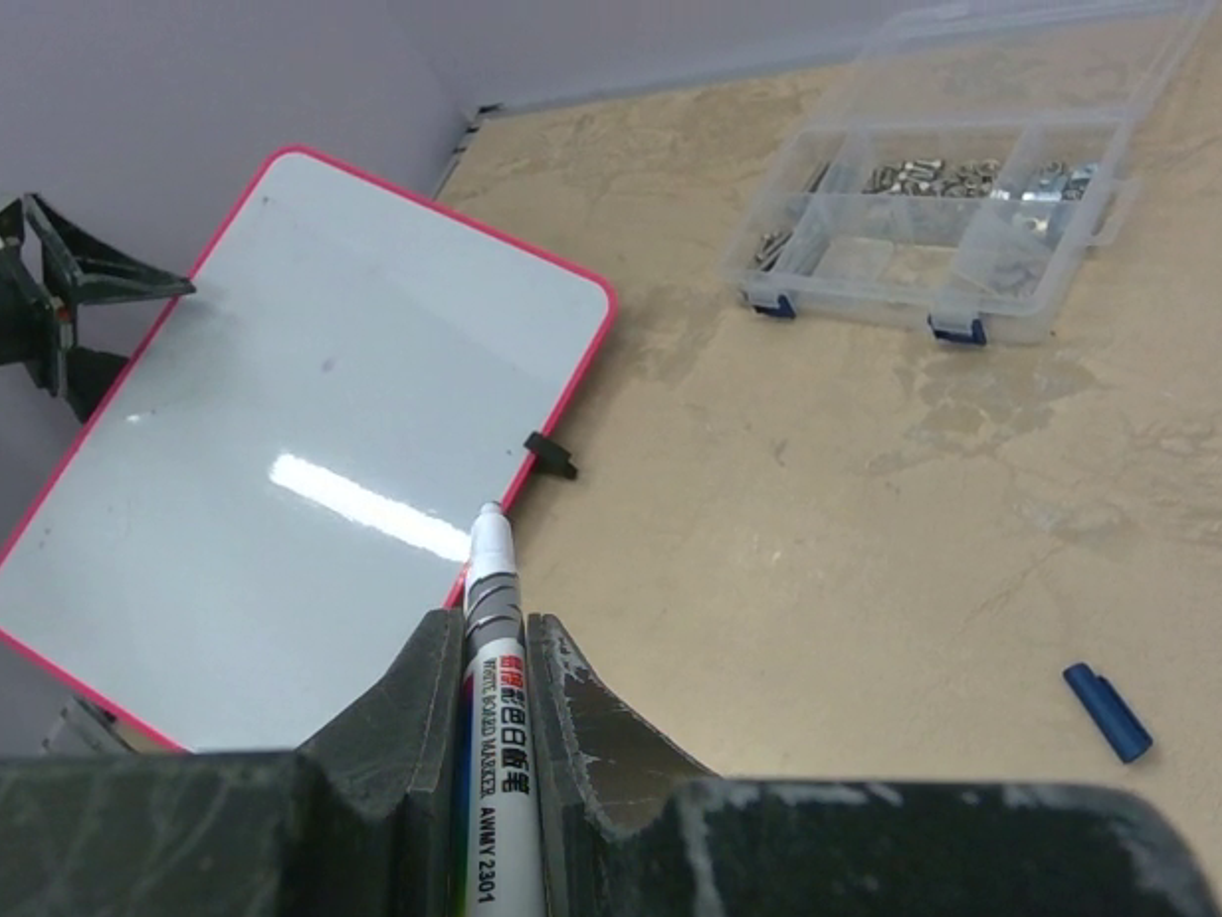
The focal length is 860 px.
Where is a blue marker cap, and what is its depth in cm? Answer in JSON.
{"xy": [1127, 737], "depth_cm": 33.9}
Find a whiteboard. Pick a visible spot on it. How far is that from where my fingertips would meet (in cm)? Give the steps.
Where the fingertips would meet: pixel (500, 639), depth ≈ 14.8 cm
Whiteboard: pixel (234, 553), depth ≈ 57.9 cm
Ahead = object depth − fingertip depth = 57.9 − 14.8 = 43.1 cm
Right of the fingertips ≈ -18.5 cm
Down from the fingertips ≈ 1.9 cm
Straight-line distance = √(ahead² + right² + down²) = √(43.1² + (-18.5)² + 1.9²) = 46.9 cm
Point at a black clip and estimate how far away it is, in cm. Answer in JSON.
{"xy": [549, 454], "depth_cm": 57.1}
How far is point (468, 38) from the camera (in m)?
0.869
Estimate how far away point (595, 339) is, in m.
0.598
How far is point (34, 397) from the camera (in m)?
0.714
